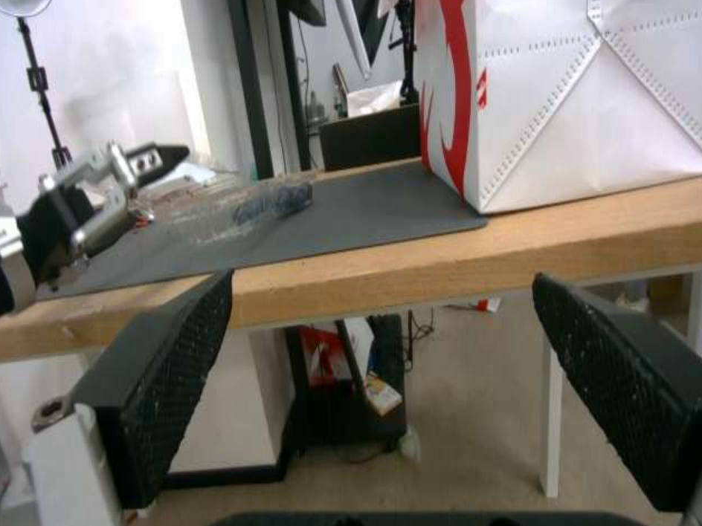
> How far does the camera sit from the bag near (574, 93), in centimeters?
28.5 centimeters
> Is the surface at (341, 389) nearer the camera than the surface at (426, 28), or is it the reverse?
the surface at (426, 28)
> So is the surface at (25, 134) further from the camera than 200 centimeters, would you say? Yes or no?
no
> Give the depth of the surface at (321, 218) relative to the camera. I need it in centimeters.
42.8 centimeters
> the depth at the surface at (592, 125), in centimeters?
29.1 centimeters
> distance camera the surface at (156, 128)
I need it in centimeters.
90.7 centimeters
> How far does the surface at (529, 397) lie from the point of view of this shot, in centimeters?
130.1 centimeters
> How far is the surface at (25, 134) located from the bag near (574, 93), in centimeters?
128.8 centimeters
